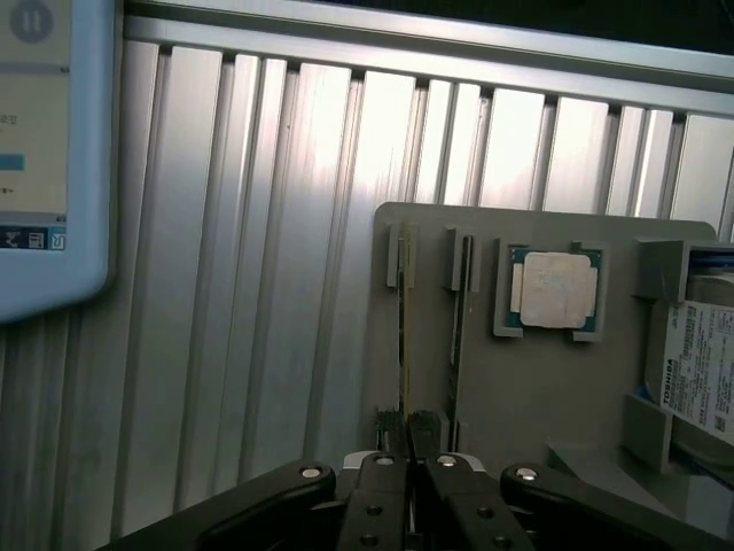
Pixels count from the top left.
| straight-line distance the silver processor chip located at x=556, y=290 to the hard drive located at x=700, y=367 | 78 millimetres |
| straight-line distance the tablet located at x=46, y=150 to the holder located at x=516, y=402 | 308 millimetres |
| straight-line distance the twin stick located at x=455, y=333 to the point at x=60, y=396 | 254 millimetres |
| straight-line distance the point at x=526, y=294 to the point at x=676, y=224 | 107 millimetres |
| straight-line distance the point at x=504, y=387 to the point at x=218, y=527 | 227 millimetres |
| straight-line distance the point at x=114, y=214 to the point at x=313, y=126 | 128 millimetres |
